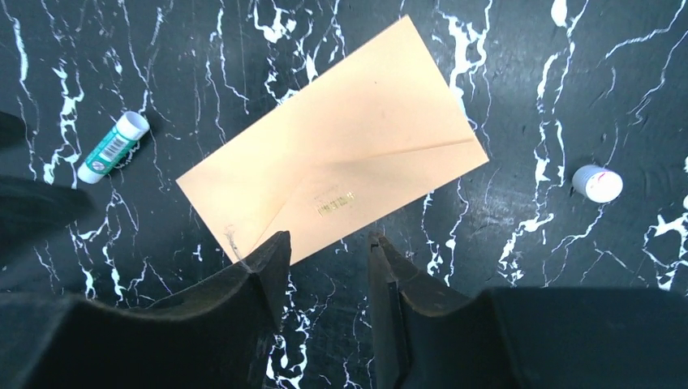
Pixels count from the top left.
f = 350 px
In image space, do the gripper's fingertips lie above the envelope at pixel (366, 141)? no
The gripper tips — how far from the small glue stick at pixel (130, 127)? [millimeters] 214 mm
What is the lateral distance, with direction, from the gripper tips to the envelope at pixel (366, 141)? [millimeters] 25 mm right
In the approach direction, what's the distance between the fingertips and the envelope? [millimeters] 110 mm
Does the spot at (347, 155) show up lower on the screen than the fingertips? no
